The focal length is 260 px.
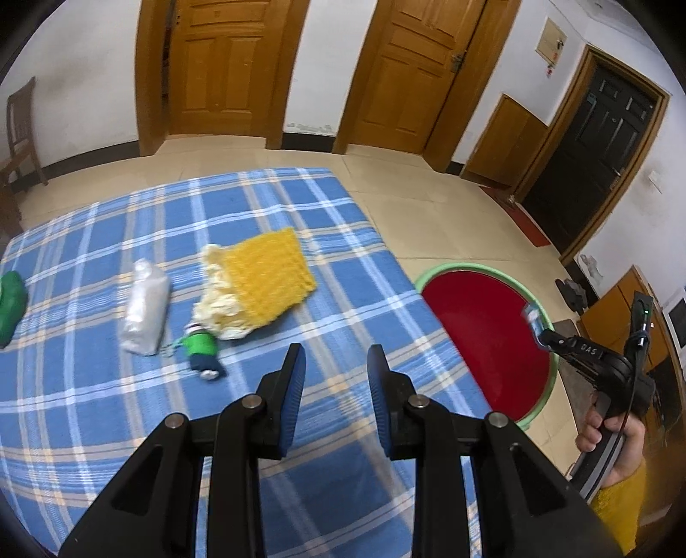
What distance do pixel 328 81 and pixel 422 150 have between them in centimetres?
114.1

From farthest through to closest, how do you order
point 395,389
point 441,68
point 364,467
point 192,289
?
point 441,68 > point 192,289 > point 364,467 > point 395,389

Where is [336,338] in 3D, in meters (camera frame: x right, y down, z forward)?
(-0.002, 0.043, 0.207)

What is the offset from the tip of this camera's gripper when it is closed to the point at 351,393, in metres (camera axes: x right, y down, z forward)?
(0.009, 0.045, 0.050)

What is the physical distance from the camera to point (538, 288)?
133.2 centimetres

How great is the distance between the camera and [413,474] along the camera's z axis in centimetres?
14.8

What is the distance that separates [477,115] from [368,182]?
1133mm

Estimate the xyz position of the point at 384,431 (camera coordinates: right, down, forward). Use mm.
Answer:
(15, 48, 75)

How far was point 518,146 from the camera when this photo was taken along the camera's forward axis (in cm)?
174.6

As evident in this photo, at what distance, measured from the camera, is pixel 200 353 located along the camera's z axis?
15.4 cm

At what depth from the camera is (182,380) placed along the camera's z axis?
0.15 m

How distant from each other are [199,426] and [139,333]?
0.12 m

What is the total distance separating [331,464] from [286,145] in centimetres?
176.1

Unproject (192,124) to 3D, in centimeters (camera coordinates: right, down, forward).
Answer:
(-106.5, -115.0, 142.9)

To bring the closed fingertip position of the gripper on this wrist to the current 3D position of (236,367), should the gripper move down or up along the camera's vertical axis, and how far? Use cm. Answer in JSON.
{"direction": "down", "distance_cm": 2.5}

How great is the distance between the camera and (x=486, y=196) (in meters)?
1.95

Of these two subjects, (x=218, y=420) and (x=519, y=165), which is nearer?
(x=218, y=420)

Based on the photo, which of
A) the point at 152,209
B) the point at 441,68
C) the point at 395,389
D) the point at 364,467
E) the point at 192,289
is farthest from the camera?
the point at 441,68

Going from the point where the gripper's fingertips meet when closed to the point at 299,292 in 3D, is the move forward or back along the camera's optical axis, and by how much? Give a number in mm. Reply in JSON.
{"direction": "forward", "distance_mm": 79}

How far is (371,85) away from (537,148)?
5.553 ft

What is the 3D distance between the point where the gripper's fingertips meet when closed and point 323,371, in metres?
0.07

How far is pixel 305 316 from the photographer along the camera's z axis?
21.2 centimetres

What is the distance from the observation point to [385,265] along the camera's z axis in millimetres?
270

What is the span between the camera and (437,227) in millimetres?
1390

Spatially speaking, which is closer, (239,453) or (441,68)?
(239,453)

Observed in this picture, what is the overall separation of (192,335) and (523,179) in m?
2.87

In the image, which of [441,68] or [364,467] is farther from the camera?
[441,68]
